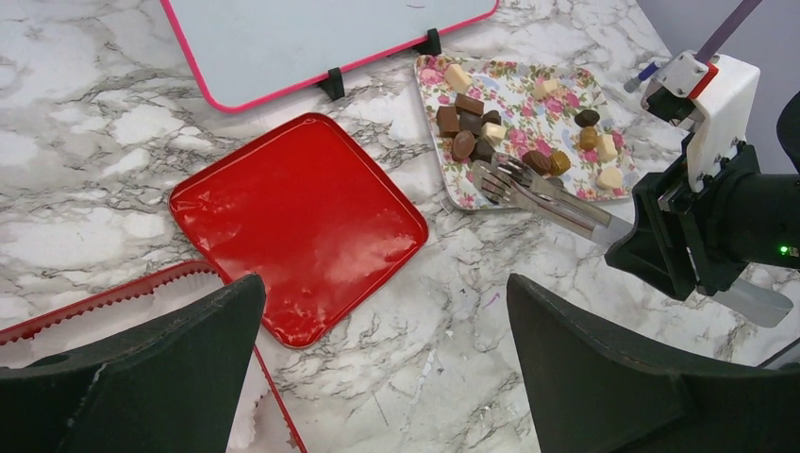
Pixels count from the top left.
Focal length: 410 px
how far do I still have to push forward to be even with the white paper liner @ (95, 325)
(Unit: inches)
2 inches.

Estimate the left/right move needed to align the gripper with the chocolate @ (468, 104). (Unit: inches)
3 inches to the right.

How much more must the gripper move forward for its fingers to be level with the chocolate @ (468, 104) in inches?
14 inches.

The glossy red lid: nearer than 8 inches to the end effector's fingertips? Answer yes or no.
No.

